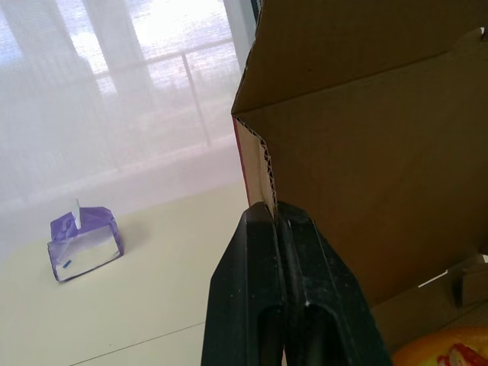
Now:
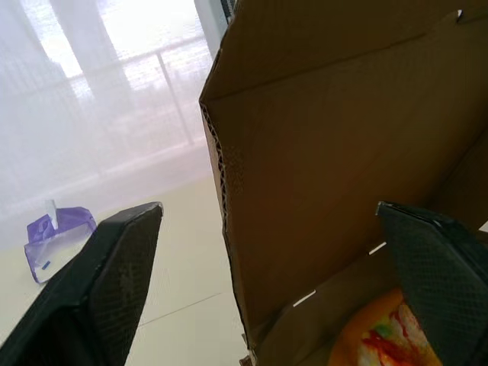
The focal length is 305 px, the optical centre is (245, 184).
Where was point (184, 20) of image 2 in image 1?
[211, 22]
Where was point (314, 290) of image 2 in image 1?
hidden
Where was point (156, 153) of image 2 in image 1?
[175, 152]
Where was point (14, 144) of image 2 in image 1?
[39, 136]
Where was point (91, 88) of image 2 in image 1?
[115, 85]
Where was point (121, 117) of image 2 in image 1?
[143, 115]
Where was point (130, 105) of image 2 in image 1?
[152, 104]
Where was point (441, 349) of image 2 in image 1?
on the gripper
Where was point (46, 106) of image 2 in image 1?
[71, 101]
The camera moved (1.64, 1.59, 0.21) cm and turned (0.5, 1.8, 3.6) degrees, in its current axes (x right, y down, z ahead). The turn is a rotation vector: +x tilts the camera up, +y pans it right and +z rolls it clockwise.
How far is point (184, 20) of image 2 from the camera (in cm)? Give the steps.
Same point in image 1: (211, 22)
Lens distortion: small
Without the rotation = (211, 22) rotated by (-0.5, -1.8, -3.6) degrees = (191, 27)
Shift in x = 191 - 184 = 7 px, too small to triangulate
Depth by eye ≈ 65.7 cm
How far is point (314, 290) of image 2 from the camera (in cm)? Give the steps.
Same point in image 1: hidden, so can't triangulate
Depth by eye ≈ 25.3 cm
